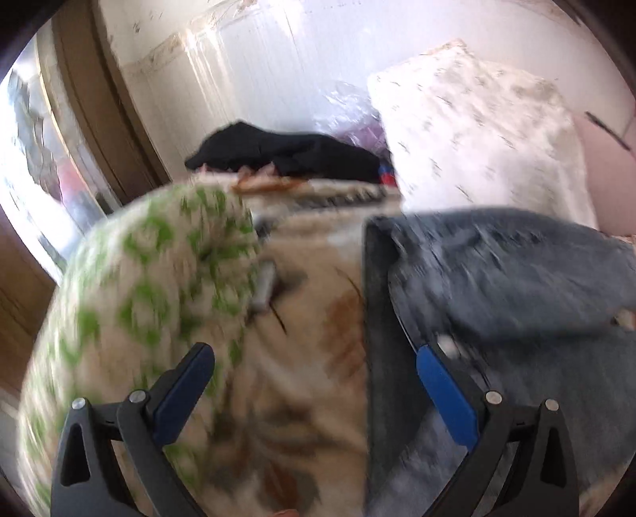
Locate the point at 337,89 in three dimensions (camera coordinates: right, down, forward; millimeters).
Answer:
(56, -468, 557)

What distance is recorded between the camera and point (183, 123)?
2.370ft

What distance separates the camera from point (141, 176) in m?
0.674

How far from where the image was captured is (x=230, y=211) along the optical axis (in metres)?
0.213

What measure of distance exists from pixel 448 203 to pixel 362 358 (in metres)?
0.241

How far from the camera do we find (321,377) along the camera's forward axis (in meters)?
0.203

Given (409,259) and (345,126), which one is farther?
(345,126)

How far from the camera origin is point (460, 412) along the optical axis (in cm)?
5.9

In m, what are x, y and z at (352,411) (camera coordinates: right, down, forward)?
(0.030, 0.129, 0.177)

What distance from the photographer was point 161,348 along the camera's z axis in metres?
0.112

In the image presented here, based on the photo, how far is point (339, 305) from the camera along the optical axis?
0.263 m

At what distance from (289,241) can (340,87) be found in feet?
1.651

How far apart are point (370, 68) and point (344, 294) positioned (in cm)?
59.8

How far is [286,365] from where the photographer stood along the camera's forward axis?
216 mm

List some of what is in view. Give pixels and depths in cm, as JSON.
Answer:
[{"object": "jeans", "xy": [497, 286], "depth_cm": 19.5}, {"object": "green-and-white patterned cushion", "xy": [131, 286], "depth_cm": 11.0}]

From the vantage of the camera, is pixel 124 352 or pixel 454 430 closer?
pixel 454 430

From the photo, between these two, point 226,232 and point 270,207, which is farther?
point 270,207

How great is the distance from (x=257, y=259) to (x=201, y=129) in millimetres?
756
